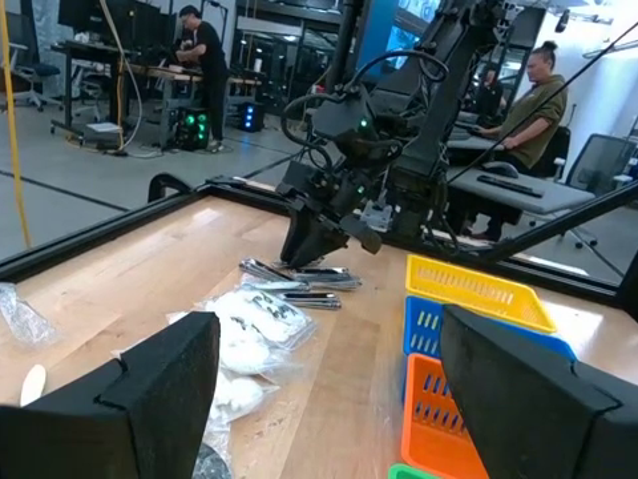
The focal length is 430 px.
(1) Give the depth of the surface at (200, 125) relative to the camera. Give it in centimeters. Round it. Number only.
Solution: 354
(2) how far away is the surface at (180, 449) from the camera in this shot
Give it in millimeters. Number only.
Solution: 76
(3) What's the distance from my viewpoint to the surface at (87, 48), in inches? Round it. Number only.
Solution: 127
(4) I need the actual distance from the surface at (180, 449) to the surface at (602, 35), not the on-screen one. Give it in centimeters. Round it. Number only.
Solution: 459
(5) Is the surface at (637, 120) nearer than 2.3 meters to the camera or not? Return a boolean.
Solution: False
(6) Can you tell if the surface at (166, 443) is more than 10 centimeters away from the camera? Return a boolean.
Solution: False
